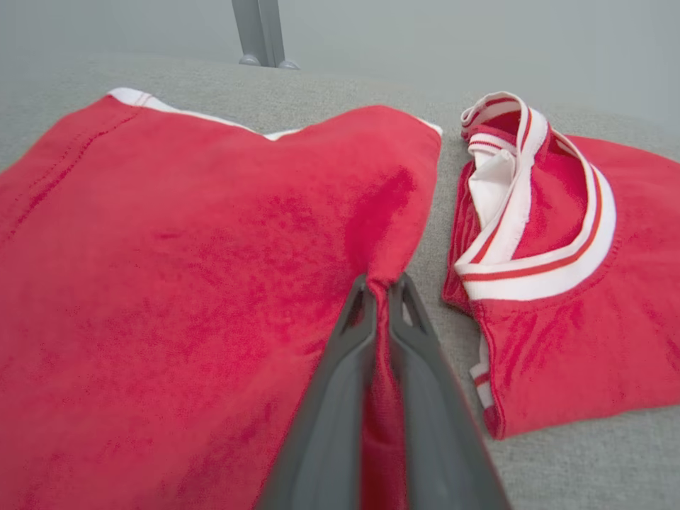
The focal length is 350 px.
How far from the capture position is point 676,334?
0.129 meters

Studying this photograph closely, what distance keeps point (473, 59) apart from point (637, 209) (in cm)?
44.9

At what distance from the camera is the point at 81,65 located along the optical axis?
0.301 m

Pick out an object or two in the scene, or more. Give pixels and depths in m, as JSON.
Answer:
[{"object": "garment", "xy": [185, 269], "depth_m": 0.132}]

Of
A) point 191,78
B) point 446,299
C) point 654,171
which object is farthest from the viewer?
point 191,78

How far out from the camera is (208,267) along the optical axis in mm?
134

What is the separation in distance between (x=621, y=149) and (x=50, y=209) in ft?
1.028

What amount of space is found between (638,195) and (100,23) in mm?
807

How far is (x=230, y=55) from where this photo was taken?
1.988 ft

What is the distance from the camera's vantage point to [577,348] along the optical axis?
12.8 centimetres

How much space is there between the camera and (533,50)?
1.597ft

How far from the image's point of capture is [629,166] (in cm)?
19.7

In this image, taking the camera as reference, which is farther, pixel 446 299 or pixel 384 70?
pixel 384 70

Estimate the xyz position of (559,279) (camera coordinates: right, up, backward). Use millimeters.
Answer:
(93, -10, -141)

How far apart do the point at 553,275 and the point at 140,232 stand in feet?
0.544

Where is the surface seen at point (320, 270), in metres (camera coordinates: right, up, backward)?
(-0.007, -0.006, -0.131)

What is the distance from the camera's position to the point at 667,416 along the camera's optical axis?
0.423ft

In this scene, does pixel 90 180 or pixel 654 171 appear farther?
pixel 654 171
